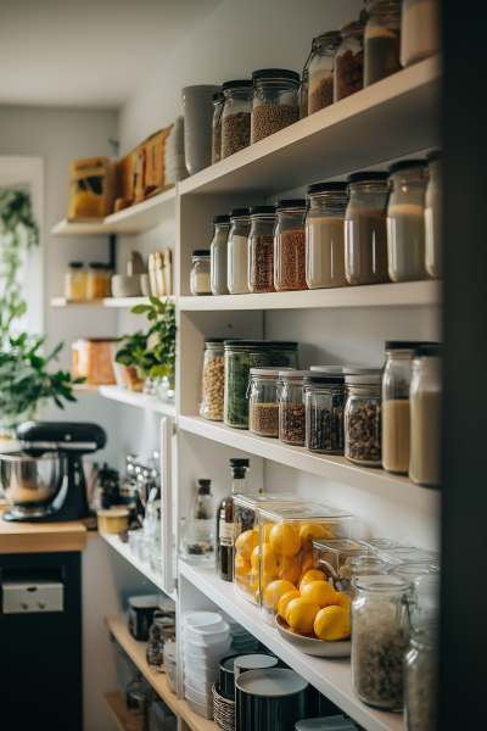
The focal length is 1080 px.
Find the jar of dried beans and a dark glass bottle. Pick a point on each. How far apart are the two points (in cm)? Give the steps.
Jar of dried beans: at (290, 245), depth ≈ 202.3 cm
Dark glass bottle: at (229, 519), depth ≈ 239.2 cm
Offset across the image ≈ 57.9 cm
Depth offset = 239.2 − 202.3 = 36.9 cm
Total distance = √(offset across the image² + depth offset²) = √(57.9² + 36.9²) = 68.7 cm
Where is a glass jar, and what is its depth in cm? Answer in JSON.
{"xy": [425, 416], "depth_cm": 158.5}
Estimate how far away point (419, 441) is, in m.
1.597
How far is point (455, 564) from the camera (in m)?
1.021
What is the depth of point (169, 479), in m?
2.600
